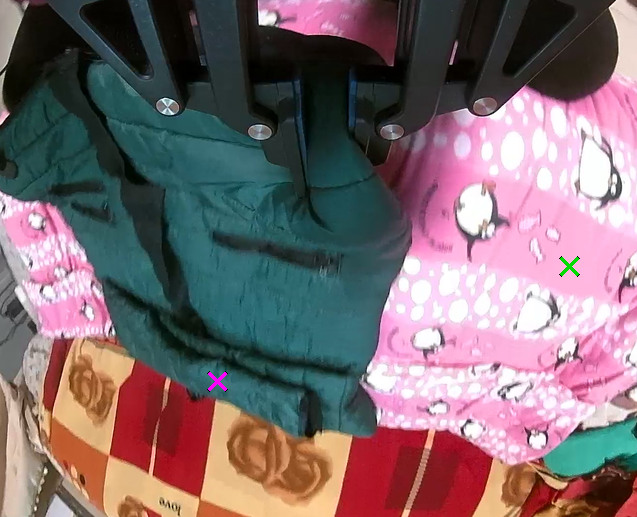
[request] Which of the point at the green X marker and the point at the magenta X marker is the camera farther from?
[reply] point at the magenta X marker
